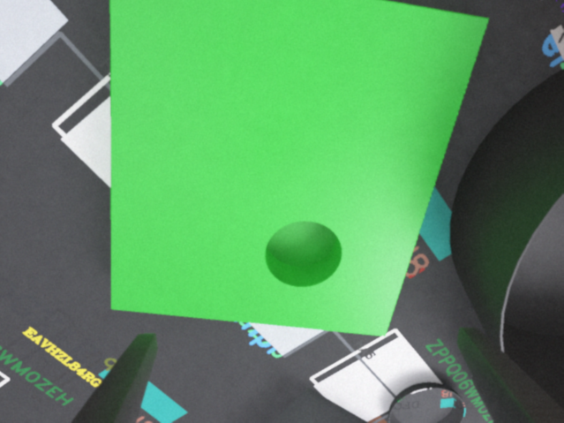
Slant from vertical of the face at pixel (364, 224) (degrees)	90
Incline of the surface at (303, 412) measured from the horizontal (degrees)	90
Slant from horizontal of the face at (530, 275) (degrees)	0
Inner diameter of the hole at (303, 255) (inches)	1.9
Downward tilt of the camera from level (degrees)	64
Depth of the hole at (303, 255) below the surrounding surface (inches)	1.0
